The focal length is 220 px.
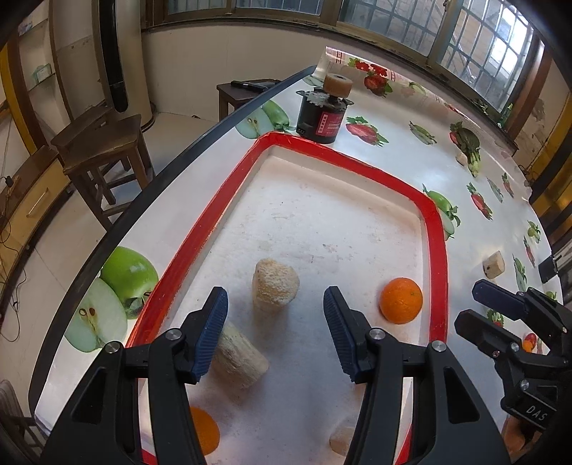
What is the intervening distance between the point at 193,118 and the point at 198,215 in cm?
183.4

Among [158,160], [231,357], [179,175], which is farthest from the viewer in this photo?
[158,160]

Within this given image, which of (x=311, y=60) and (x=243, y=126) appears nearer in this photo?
(x=243, y=126)

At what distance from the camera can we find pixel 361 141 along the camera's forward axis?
0.290m

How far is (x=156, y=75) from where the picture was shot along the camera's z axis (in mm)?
1277

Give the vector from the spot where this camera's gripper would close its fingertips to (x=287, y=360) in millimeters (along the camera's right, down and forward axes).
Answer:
(9, 50, 0)

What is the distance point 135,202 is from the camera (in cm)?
16.8

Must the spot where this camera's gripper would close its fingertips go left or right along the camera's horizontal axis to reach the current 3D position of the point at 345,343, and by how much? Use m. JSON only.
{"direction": "right", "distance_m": 0.029}

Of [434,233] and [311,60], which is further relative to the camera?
[311,60]

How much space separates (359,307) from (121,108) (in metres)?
1.883

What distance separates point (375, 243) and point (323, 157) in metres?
0.102

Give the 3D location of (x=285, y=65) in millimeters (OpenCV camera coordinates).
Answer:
(65, -1023, 1048)

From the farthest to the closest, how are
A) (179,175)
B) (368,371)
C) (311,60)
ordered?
(311,60) > (179,175) > (368,371)

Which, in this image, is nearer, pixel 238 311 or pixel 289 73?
pixel 238 311

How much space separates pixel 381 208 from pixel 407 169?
12.1 cm

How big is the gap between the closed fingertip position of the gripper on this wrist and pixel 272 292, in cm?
0.5

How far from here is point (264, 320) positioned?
144mm

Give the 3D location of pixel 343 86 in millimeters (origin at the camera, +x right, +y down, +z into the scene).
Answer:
(79, -171, 204)

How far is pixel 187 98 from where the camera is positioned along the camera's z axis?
144.3cm

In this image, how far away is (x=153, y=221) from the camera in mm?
152

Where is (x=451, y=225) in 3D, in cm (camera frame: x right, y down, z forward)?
(24.1, -1.2, 22.9)

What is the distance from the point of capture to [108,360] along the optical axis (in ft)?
0.178

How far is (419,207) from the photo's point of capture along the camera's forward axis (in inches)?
8.32

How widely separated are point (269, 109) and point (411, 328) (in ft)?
0.974

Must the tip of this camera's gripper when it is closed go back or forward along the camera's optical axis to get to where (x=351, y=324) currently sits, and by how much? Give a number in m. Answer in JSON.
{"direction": "back", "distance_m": 0.046}

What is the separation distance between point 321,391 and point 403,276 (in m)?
0.124

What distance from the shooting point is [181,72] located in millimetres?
1233
